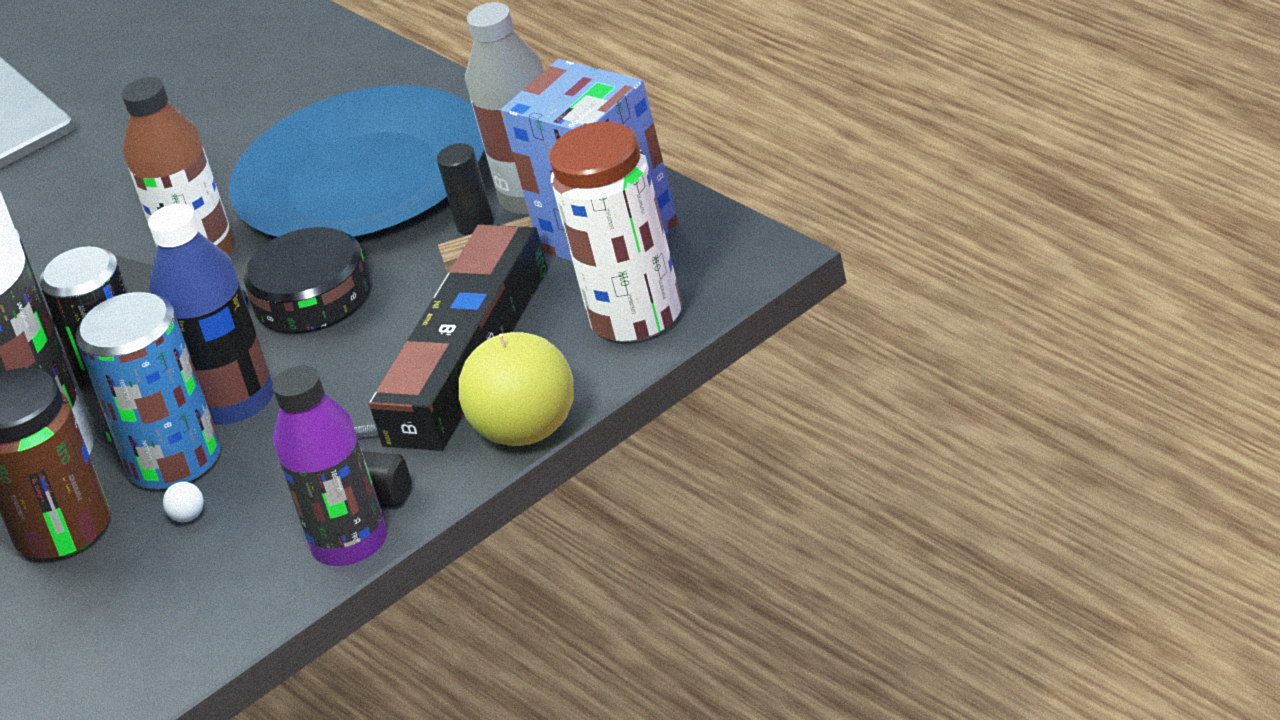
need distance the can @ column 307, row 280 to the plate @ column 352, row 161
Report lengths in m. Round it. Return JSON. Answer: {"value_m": 0.2}
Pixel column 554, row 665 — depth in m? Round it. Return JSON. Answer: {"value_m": 3.2}
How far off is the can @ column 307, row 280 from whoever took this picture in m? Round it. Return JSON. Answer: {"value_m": 2.5}
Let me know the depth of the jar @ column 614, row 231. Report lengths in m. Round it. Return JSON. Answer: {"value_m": 2.4}
